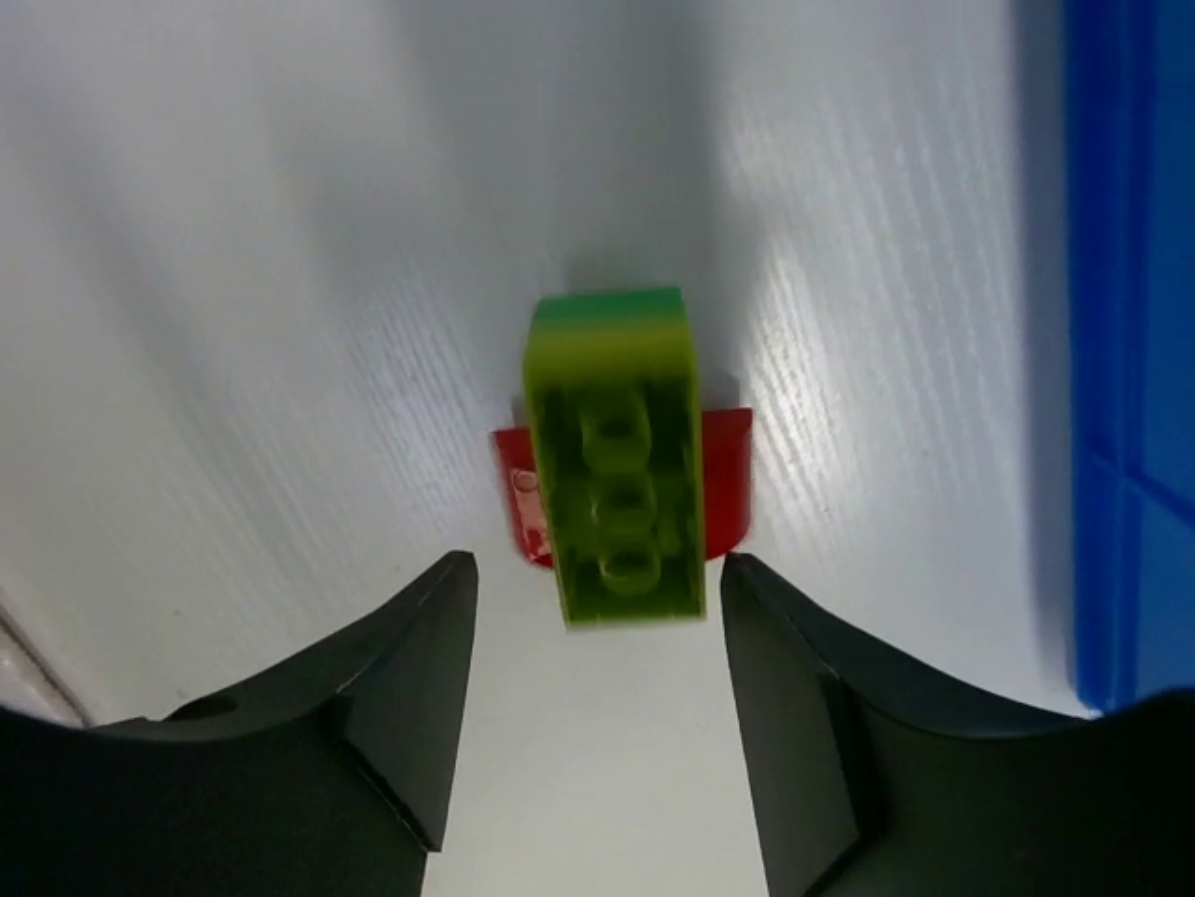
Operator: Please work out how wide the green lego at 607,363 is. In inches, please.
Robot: 1.3 in
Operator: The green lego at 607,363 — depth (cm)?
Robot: 14.2 cm
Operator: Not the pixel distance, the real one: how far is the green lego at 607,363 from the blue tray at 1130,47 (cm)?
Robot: 11.2 cm
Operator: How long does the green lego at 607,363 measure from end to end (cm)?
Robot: 7.3 cm
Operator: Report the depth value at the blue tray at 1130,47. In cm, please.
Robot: 13.4 cm
